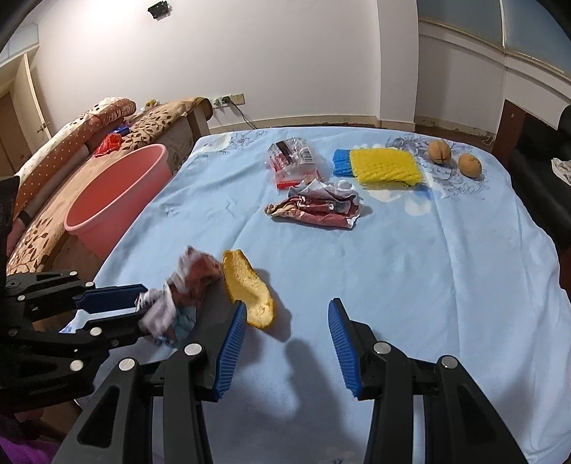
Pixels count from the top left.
Tell me how far into the scene the yellow peel located at 250,289 sits, measured from the camera. Give it in cm.
17
Is the patterned sofa located at 148,123 more in the foreground than the spot at 386,93? Return a boolean.
True
How far is the flattened red wrapper located at 317,208 from me, looking through this camera, in cm?
21
How far does the spot at 124,100 lie from the point of view of this shot, in cm?
68
Range to the spot at 384,225, in cm?
21
